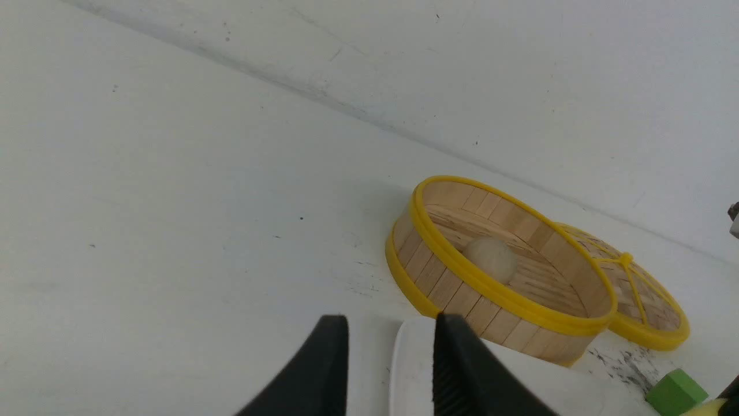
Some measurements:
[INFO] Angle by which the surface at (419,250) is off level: 90°
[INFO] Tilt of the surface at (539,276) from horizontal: 2°
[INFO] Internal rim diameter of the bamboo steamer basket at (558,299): 212 mm
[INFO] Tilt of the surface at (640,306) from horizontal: 13°
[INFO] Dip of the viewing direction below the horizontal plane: 27°
